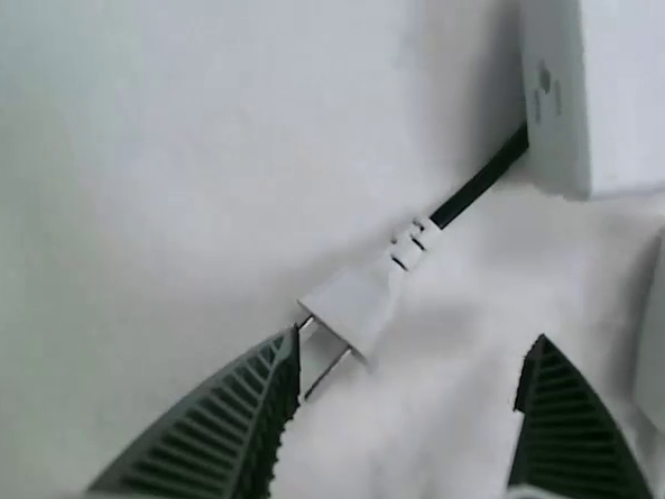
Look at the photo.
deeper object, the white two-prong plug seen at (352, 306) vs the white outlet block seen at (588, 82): white two-prong plug
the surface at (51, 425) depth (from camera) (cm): 16.0
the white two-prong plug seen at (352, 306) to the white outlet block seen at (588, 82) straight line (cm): 7.2
